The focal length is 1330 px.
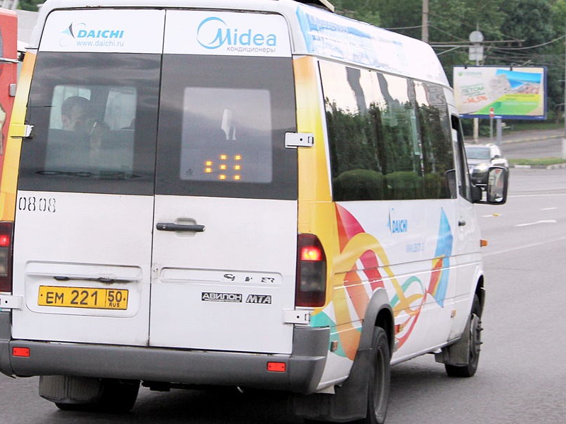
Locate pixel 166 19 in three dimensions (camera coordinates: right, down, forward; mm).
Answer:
(-640, -1061, 7296)

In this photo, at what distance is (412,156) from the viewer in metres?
8.76

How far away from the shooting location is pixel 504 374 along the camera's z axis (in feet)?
35.1

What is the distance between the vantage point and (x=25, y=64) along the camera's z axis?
738 cm

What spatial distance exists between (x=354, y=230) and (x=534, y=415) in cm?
226

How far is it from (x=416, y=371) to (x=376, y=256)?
324 cm

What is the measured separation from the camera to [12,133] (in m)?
7.32

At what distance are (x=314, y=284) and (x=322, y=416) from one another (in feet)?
3.36

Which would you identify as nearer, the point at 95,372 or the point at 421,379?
the point at 95,372

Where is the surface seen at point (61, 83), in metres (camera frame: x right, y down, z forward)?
(-1.22, -0.71, 7.29)

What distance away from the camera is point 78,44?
7318 mm

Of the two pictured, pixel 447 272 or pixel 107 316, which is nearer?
pixel 107 316

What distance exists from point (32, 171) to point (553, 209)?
3165cm

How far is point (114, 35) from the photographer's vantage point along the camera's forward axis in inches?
288

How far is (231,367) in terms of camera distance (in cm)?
699

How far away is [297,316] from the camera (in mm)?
6971

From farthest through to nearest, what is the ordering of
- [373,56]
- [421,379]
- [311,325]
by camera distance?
[421,379]
[373,56]
[311,325]

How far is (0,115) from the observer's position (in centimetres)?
1158

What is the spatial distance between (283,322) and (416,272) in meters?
2.00

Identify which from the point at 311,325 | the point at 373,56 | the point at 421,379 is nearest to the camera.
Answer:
the point at 311,325

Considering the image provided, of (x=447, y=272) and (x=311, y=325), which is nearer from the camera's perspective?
(x=311, y=325)

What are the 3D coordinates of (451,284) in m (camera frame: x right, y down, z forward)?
(1.22, 0.52, 9.70)

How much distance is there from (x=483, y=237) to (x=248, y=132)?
19.5 metres
